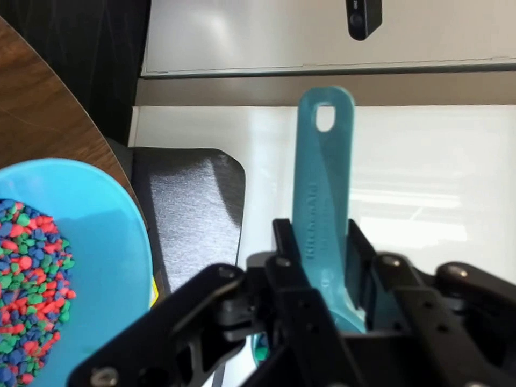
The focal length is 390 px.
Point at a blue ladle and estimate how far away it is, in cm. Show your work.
Position in the image: (323, 188)
Endpoints: (292, 212), (348, 209)
Size in pixels = √((348 − 292)² + (212 − 209)²) = 56 px
Actual size ≈ 2.2 cm
Distance = focal length × actual size / size in pixels = 390 × 2.2 / 56 = 15.3 cm
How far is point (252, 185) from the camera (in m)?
1.38
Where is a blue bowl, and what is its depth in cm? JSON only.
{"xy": [113, 274], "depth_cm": 27.5}
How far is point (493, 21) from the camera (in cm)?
126.2
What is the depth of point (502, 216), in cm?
108.2
